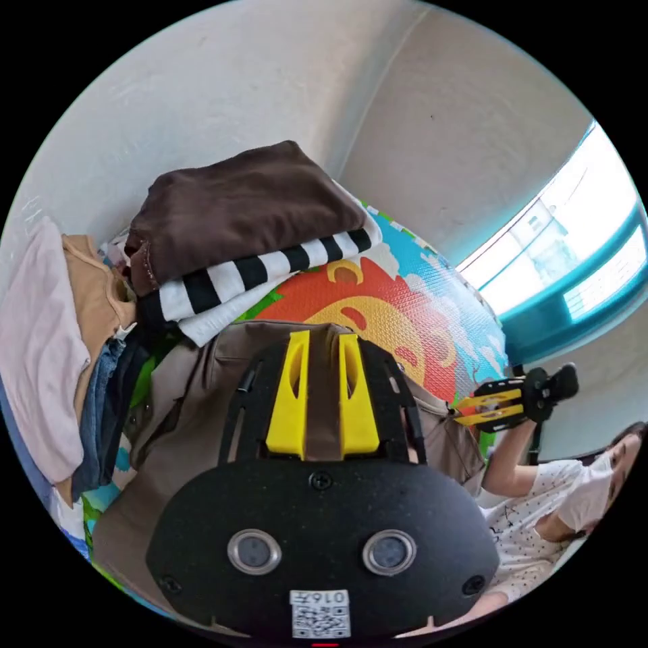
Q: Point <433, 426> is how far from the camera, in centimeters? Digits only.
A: 30.9
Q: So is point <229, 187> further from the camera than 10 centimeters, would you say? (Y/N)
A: Y
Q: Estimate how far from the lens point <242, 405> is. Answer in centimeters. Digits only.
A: 7.3
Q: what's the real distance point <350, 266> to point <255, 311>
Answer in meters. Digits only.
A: 0.221
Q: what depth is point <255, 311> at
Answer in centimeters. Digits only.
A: 31.4
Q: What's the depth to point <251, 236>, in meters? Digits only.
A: 0.234
